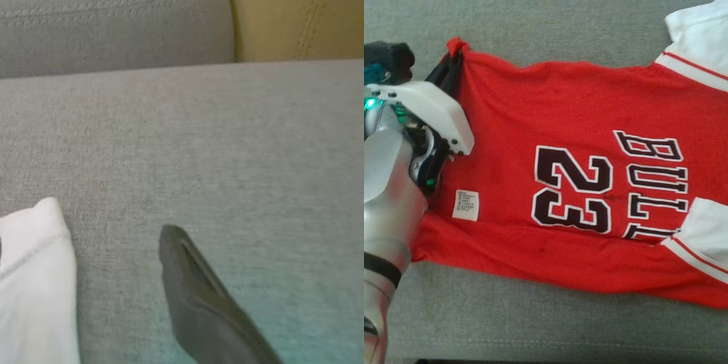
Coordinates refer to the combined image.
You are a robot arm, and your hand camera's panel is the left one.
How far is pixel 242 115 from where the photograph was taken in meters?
0.179

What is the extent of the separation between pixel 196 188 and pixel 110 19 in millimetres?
234

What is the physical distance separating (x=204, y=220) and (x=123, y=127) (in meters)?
0.058

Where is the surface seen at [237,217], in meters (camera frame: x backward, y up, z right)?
(-0.137, -0.012, 0.017)

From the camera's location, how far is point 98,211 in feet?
0.435

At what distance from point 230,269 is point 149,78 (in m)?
0.114

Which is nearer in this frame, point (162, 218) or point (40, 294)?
point (40, 294)

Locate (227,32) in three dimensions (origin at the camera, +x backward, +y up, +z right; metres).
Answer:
(-0.380, 0.131, 0.037)

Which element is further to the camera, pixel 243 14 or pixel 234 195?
pixel 243 14

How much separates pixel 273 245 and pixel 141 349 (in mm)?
53

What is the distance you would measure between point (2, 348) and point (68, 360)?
0.062ft

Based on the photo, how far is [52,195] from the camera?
5.36 inches

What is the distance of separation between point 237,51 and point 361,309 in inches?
12.55

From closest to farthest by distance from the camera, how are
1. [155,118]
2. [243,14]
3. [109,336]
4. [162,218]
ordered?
1. [109,336]
2. [162,218]
3. [155,118]
4. [243,14]

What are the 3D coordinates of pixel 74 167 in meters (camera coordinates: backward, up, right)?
(-0.147, 0.006, -0.041)

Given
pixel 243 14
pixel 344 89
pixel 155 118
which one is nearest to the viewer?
pixel 155 118

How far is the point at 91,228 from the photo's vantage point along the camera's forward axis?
0.127 m

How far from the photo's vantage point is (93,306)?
0.109m

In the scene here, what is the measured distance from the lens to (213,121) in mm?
174

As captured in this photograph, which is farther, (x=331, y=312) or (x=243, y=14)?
(x=243, y=14)

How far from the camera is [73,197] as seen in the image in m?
0.136

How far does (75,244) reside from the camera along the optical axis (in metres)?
0.122

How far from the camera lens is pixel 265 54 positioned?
366mm
